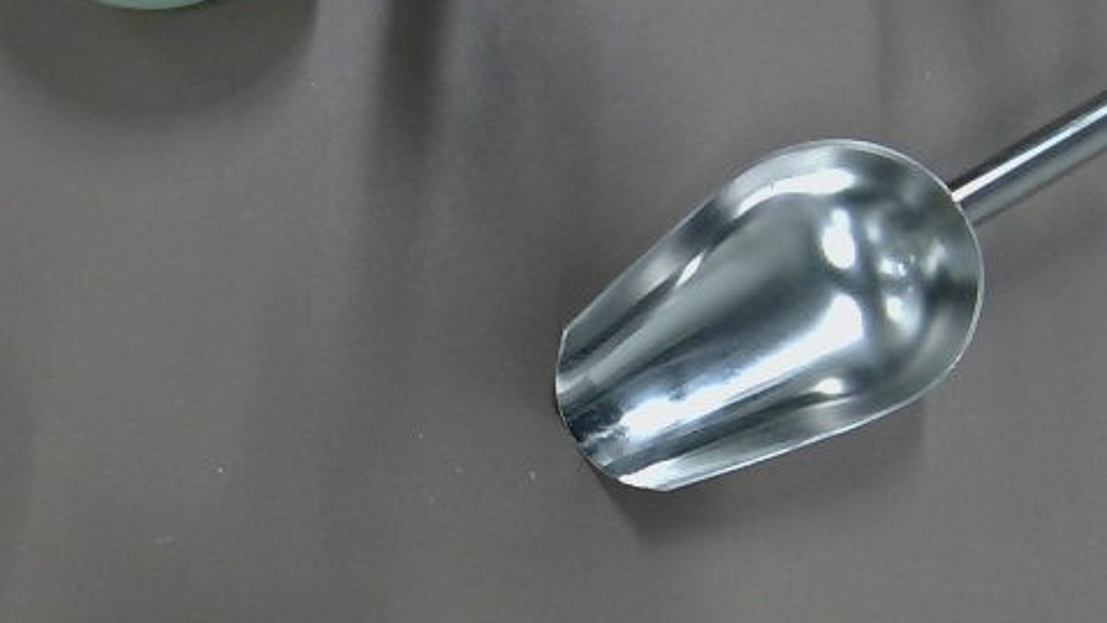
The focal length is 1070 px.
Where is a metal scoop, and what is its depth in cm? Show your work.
Position in the image: (816, 292)
Opposite edges: (819, 142), (909, 400)
Apparent span = √((909 − 819)² + (400 − 142)²) = 273 px
True span ≈ 9.6 cm
Distance from the camera = focal length × true span / apparent span = 1070 × 9.6 / 273 = 37.6 cm
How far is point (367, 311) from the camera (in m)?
0.41
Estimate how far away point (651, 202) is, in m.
0.41
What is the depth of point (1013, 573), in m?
0.38
